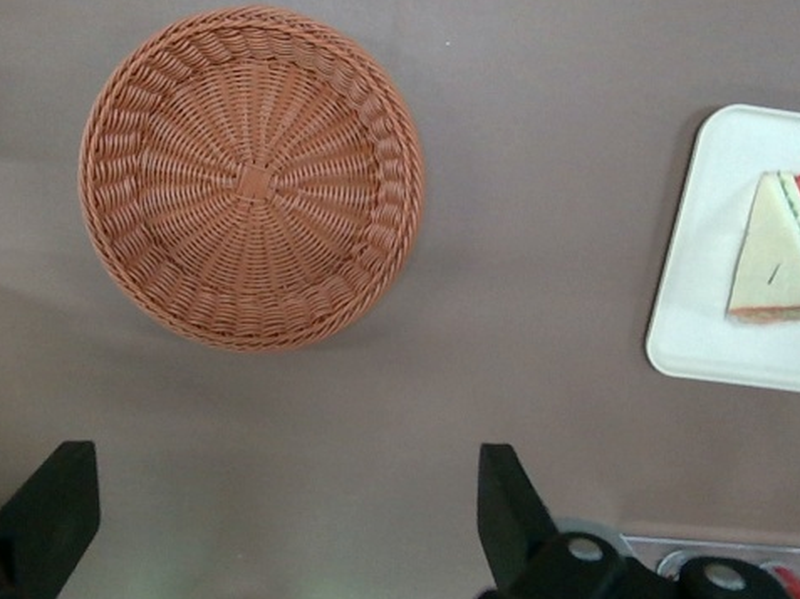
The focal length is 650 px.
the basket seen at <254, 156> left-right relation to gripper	left
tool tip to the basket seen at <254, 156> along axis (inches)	17.3
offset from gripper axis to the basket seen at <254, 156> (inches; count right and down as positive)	(-2.5, -2.4)
